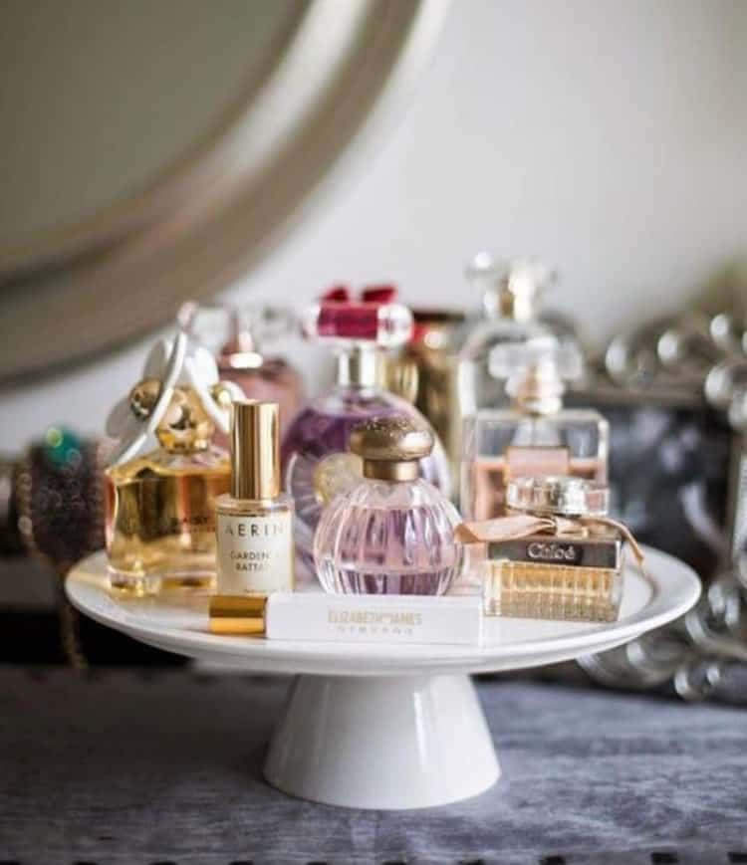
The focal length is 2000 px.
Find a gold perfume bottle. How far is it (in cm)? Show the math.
Pixel: (166, 499)
Edge pixels: (152, 592), (184, 387)
Span in pixels = sqrt((184 - 152)^2 + (592 - 387)^2) = 207 px
Physical span: about 9.1 cm
Distance from the camera = focal length * physical span / span in pixels = 2000 * 9.1 / 207 = 87.9 cm
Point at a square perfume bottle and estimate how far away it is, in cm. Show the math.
Pixel: (530, 429)
Edge pixels: (476, 519), (576, 349)
Span in pixels = sqrt((576 - 476)^2 + (519 - 349)^2) = 197 px
Physical span: about 9.0 cm
Distance from the camera = focal length * physical span / span in pixels = 2000 * 9.0 / 197 = 91.4 cm
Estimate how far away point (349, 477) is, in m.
0.87
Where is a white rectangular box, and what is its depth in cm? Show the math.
Pixel: (374, 618)
Edge pixels: (267, 616), (480, 622)
Span in pixels = sqrt((480 - 267)^2 + (622 - 616)^2) = 213 px
Physical span: about 8.5 cm
Distance from the camera = focal length * physical span / span in pixels = 2000 * 8.5 / 213 = 79.8 cm
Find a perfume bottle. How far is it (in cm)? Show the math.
Pixel: (347, 406)
Edge pixels: (305, 569), (376, 289)
Span in pixels = sqrt((376 - 305)^2 + (569 - 289)^2) = 289 px
Physical span: about 13.0 cm
Distance from the camera = focal length * physical span / span in pixels = 2000 * 13.0 / 289 = 90.0 cm
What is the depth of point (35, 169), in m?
1.08
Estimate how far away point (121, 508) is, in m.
0.88
